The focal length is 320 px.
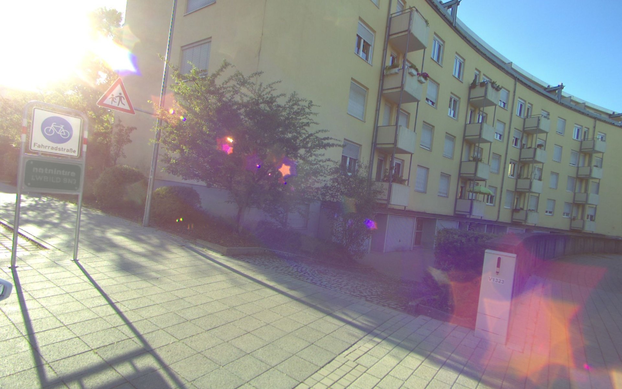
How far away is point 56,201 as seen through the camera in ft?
38.6

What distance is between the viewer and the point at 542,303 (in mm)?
5485

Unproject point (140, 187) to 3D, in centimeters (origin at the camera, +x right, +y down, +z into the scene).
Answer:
(-589, -52, 1098)

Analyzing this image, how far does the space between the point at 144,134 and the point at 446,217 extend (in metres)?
19.8

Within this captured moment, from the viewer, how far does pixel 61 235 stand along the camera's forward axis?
6683 millimetres

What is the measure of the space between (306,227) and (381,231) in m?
5.51

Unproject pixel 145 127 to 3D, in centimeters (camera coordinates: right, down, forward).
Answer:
(-780, -339, 1493)

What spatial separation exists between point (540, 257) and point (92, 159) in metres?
17.8

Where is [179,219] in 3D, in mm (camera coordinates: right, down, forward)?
(-3688, 444, 8907)

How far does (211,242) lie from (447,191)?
67.6 feet

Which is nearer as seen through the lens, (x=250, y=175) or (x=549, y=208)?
(x=250, y=175)

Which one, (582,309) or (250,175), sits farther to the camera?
(250,175)

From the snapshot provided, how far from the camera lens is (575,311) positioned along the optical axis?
17.3 feet

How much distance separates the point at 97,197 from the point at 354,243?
8.89 metres

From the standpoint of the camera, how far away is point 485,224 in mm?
26238

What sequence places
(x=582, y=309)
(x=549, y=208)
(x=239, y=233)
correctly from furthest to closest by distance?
(x=549, y=208), (x=239, y=233), (x=582, y=309)

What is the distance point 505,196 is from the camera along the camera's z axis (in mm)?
29165

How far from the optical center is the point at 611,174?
123 feet

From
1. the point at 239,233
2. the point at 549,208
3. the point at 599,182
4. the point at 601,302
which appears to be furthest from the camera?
the point at 599,182

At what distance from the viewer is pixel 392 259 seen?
606 inches

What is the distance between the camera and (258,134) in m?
7.52

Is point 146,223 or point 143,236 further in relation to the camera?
point 146,223

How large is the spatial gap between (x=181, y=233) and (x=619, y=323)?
860 cm
